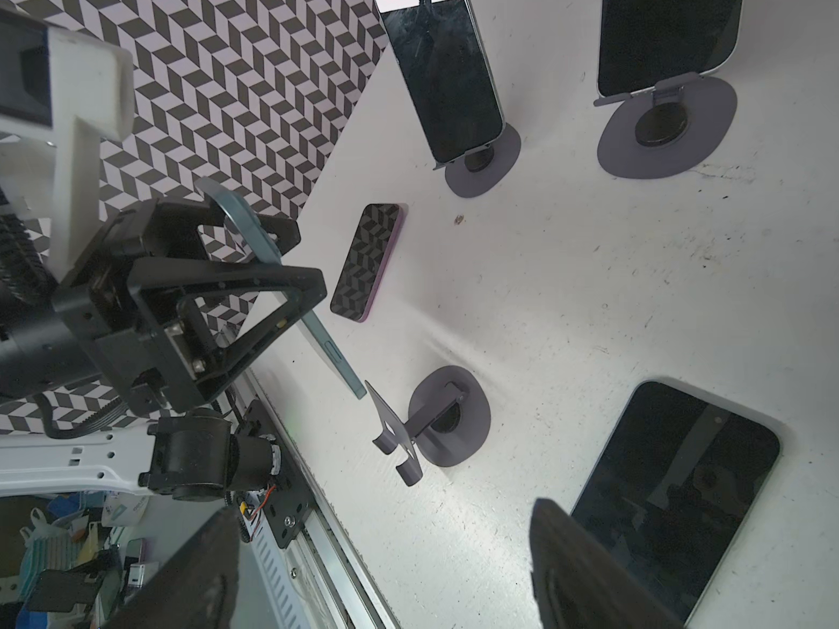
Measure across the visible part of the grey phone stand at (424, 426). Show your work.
Physical span ≈ 9.9 cm
Opposite edges: (379, 435), (490, 414)
Span in the image = sqrt((490 - 379)^2 + (435 - 414)^2) = 113 px
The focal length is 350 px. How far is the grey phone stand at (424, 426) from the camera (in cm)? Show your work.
Depth = focal length * physical span / span in the image = 350 * 9.9 / 113 = 30.7 cm
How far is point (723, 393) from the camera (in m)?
0.220
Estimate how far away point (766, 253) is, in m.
0.226
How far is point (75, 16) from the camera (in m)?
0.432
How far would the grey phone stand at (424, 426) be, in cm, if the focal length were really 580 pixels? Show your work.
Depth = focal length * physical span / span in the image = 580 * 9.9 / 113 = 50.8 cm
